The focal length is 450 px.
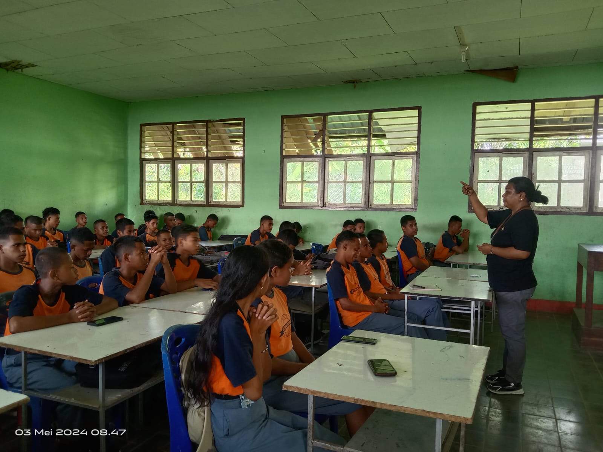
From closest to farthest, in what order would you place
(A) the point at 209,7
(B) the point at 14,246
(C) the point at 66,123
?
1. (B) the point at 14,246
2. (A) the point at 209,7
3. (C) the point at 66,123

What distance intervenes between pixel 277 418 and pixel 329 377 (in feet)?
0.95

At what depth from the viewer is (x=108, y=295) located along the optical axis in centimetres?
287

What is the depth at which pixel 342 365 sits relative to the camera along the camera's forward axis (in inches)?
71.1

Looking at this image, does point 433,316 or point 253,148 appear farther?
point 253,148

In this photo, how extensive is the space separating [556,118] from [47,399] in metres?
6.48

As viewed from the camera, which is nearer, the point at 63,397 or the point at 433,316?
the point at 63,397

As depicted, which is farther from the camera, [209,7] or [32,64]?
[32,64]

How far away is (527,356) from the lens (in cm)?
415

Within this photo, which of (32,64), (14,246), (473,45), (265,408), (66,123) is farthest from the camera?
(66,123)

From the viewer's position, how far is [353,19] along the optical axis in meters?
4.66

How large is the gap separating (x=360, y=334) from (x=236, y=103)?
6.46 meters

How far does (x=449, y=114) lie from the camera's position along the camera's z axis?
21.5 feet

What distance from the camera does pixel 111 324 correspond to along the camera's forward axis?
7.82ft

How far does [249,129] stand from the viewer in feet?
25.7

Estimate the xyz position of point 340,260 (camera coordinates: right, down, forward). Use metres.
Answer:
(0.29, 0.25, 3.29)

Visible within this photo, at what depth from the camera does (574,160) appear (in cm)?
597

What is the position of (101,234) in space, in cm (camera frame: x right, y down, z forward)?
(-282, 12, 635)

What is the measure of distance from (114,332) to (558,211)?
232 inches

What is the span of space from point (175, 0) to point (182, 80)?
299 cm

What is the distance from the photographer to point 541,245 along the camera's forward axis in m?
6.17

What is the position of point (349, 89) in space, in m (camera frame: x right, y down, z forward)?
(0.77, -2.17, 7.14)

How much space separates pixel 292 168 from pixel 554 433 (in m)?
5.63
